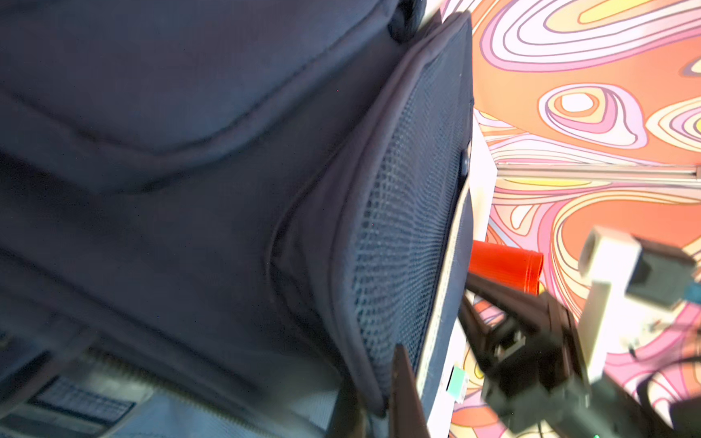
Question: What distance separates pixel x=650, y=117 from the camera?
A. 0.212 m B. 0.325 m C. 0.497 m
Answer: C

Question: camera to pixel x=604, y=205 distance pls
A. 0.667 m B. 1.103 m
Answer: A

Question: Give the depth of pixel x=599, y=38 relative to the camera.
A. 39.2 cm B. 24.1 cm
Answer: A

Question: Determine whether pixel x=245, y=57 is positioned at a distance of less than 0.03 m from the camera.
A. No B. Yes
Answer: A

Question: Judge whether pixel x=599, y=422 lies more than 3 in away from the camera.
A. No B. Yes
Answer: B

